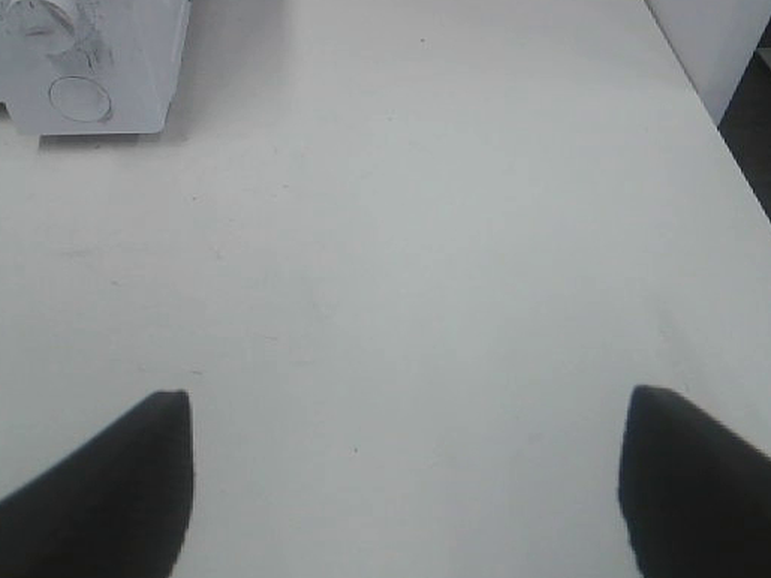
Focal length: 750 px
- You're trying to reach the round button @ column 81, row 98. Move left or right?
= left
- What's the approach distance from the fingertips to the round button @ column 81, row 98? Give it in centimetres. Digits only.
= 37.9
